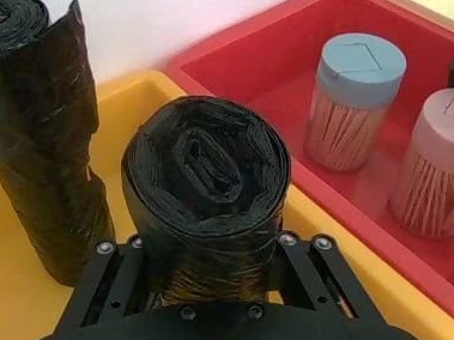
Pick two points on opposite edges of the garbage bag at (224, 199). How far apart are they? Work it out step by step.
Actual size ≈ 4.3 cm
Endpoints: (126, 199), (284, 199)
Size in pixels = 284 - 126 = 158 px
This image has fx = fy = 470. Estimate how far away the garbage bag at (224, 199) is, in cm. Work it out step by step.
Depth = focal length × actual size / size in pixels = 470 × 4.3 / 158 = 12.8 cm
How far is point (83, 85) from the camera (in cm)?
18.3
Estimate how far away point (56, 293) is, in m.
0.27
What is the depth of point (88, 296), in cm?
13.7
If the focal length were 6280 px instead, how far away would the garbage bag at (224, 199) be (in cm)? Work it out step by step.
Depth = focal length × actual size / size in pixels = 6280 × 4.3 / 158 = 170.9 cm
